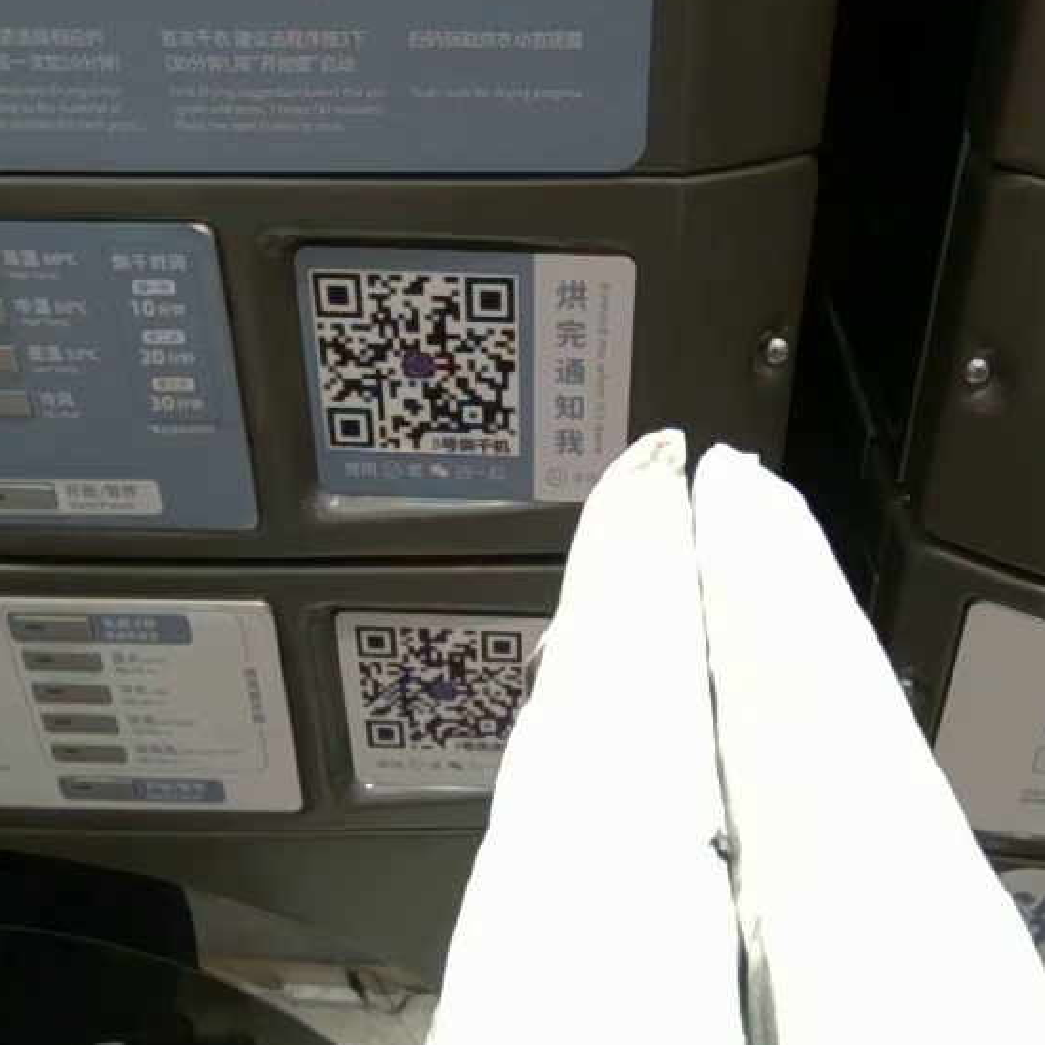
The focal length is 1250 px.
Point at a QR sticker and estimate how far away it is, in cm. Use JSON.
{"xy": [416, 332], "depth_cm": 37.9}
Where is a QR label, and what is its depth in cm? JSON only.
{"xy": [433, 662], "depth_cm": 45.8}
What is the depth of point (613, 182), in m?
0.35
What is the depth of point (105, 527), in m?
0.41
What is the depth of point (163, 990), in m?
0.60
